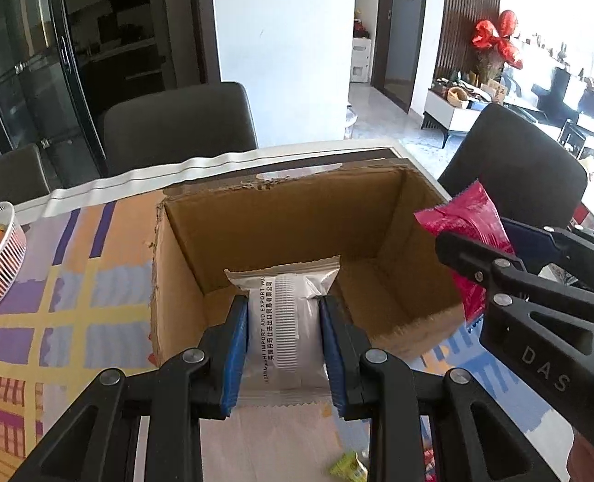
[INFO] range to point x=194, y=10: 33.0 inches.
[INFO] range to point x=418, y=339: 6.9 inches.
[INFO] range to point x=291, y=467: 8.0 inches.
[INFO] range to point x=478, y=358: 10.6 inches.
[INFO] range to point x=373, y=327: 11.7 inches.
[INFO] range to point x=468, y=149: 25.5 inches.
